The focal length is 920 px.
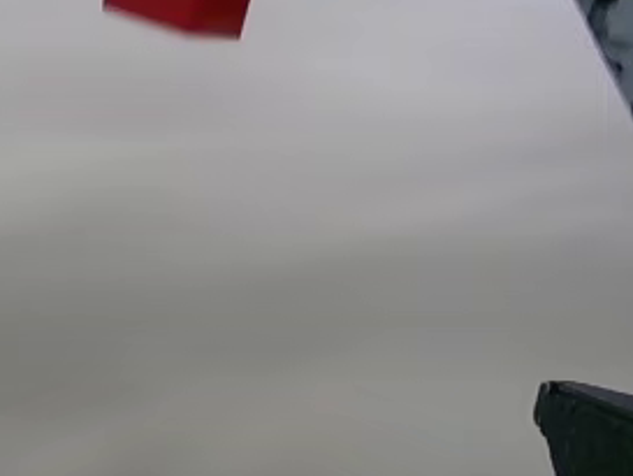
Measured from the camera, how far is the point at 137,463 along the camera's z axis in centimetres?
22.4

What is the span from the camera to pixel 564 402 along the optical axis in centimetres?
10.3

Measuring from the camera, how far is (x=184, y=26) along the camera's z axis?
25.7 centimetres

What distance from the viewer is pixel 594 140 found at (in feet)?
1.455

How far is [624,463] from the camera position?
0.089m

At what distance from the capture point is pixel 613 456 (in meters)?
0.091

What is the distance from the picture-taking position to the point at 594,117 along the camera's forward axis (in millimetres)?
468
